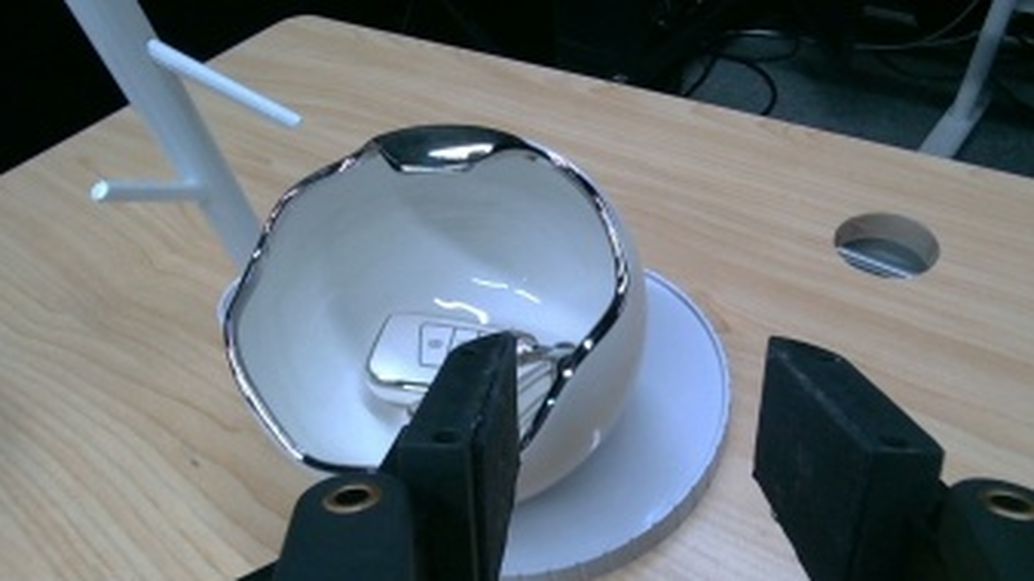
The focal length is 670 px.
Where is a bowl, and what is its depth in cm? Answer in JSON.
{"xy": [451, 240], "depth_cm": 27.4}
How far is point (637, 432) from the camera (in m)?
0.258
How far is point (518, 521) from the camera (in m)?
0.239
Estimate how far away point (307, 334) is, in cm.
25.1
